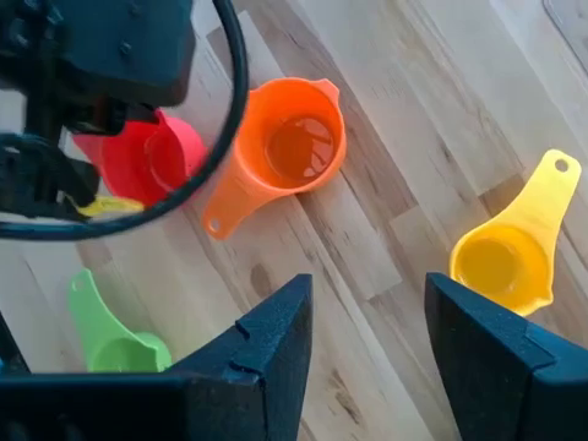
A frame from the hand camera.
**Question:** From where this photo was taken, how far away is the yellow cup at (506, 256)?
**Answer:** about 0.304 meters

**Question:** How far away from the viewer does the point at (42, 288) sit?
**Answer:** about 0.411 meters

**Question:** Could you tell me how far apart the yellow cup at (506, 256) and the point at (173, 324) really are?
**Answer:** about 0.299 meters

